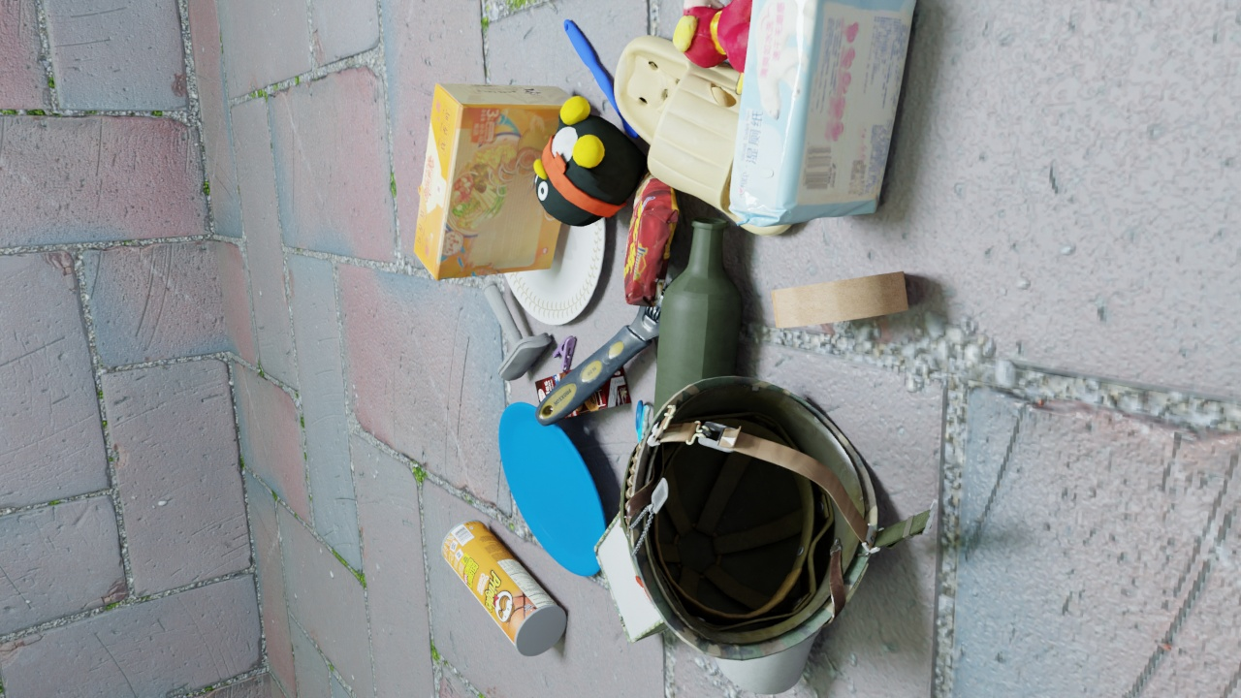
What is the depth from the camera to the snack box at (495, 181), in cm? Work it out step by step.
Edge pixels: (483, 84), (483, 276)
Actual size across the line of sight ~ 20.3 cm
Size in pixels = 276 - 84 = 192 px
Focal length ~ 890 px
Distance from the camera = focal length * actual size / size in pixels = 890 * 20.3 / 192 = 94.1 cm
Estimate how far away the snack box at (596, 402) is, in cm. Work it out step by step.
Edge pixels: (539, 401), (627, 380)
Actual size across the line of sight ~ 10.2 cm
Size in pixels = sqrt((627 - 539)**2 + (401 - 380)**2) = 90 px
Distance from the camera = focal length * actual size / size in pixels = 890 * 10.2 / 90 = 100.9 cm
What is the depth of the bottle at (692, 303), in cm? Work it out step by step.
Edge pixels: (719, 220), (655, 412)
Actual size across the line of sight ~ 18.0 cm
Size in pixels = sqrt((719 - 655)**2 + (412 - 220)**2) = 202 px
Distance from the camera = focal length * actual size / size in pixels = 890 * 18.0 / 202 = 79.3 cm
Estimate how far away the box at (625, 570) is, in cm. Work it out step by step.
Edge pixels: (606, 529), (650, 635)
Actual size across the line of sight ~ 11.4 cm
Size in pixels = sqrt((650 - 606)**2 + (635 - 529)**2) = 115 px
Distance from the camera = focal length * actual size / size in pixels = 890 * 11.4 / 115 = 88.2 cm
